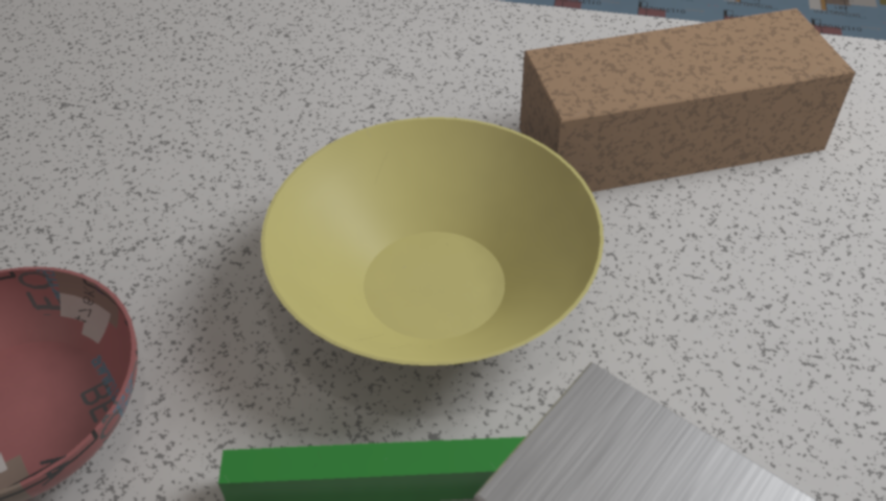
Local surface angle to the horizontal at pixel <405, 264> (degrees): 0
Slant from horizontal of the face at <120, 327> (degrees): 67
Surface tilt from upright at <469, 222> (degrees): 49
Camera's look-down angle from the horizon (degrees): 48
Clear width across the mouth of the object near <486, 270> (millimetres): 145
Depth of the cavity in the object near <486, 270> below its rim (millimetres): 39
